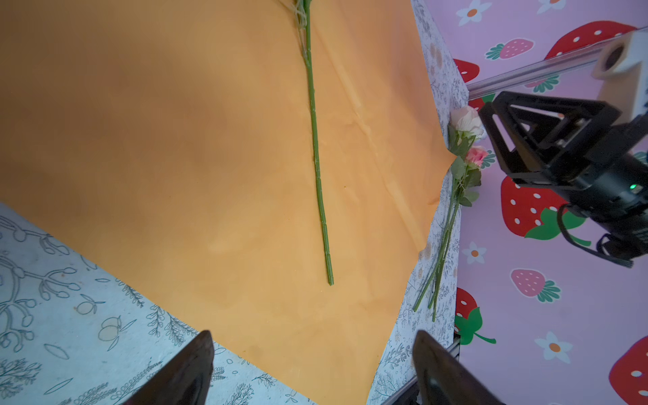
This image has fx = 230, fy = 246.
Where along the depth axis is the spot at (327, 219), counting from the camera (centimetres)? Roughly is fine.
27cm

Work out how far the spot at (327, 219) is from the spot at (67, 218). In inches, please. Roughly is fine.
8in

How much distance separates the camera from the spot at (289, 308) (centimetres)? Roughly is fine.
24cm

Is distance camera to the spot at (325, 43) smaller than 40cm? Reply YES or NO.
YES

